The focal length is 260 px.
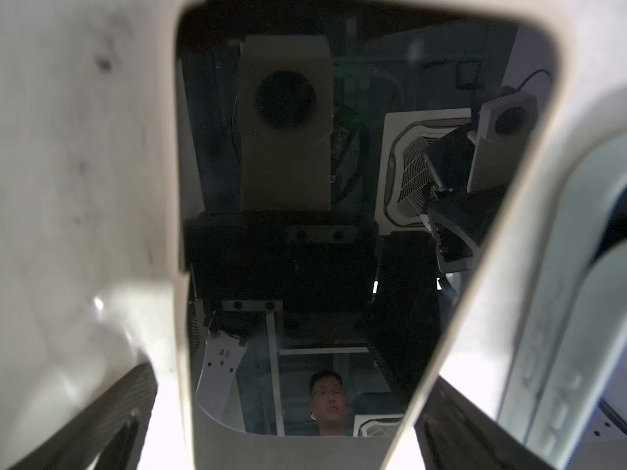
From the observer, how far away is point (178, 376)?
9.3cm

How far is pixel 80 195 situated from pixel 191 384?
72 millimetres

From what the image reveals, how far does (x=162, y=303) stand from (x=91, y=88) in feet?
0.192

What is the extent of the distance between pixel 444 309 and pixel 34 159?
0.413ft

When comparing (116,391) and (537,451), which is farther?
(537,451)

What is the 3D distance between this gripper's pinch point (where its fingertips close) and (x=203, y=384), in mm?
32

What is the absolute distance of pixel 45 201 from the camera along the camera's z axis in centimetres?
6.5

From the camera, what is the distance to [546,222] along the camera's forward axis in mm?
79

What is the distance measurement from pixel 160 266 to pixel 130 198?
21 millimetres

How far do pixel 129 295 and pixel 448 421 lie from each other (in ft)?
0.347

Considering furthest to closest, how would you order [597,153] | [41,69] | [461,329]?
[461,329] → [597,153] → [41,69]

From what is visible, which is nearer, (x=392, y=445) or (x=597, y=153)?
(x=597, y=153)

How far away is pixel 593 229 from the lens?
0.074 meters

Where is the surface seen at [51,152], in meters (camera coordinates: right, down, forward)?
(-0.067, -0.020, 0.060)

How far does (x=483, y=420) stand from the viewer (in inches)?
3.05

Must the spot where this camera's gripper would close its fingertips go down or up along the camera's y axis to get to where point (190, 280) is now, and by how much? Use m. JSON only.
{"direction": "up", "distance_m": 0.036}

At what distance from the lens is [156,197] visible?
68 millimetres

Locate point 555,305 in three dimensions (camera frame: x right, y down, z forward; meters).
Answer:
(0.068, 0.019, 0.083)

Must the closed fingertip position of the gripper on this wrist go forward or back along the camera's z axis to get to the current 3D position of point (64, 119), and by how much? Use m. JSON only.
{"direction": "back", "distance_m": 0.038}

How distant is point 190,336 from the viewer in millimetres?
87

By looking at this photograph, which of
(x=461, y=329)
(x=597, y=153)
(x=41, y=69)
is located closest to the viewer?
(x=41, y=69)

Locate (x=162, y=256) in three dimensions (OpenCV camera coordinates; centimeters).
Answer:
(-4.5, 0.6, 7.5)

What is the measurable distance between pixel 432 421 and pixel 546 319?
46 mm

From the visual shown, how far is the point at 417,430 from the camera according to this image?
0.328ft

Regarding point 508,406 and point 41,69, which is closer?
point 41,69

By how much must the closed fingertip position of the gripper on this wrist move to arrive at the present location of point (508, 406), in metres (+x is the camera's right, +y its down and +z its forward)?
(0.080, 0.008, 0.008)

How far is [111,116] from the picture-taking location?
5.9cm
